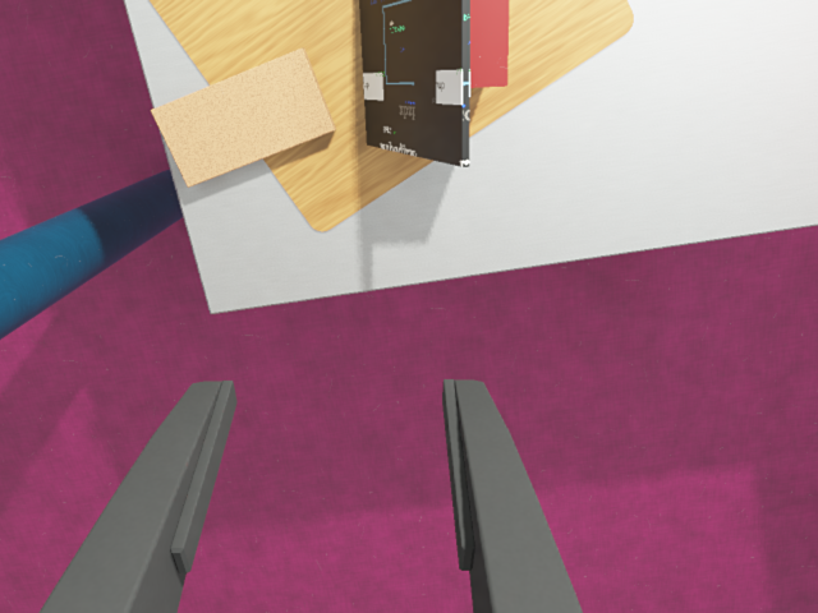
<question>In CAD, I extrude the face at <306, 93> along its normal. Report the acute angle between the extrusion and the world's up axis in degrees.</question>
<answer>0</answer>
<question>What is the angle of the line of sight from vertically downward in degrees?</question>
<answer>20</answer>
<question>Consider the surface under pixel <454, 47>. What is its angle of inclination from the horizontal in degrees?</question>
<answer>66</answer>
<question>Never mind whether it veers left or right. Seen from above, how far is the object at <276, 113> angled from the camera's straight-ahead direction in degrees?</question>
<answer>72</answer>
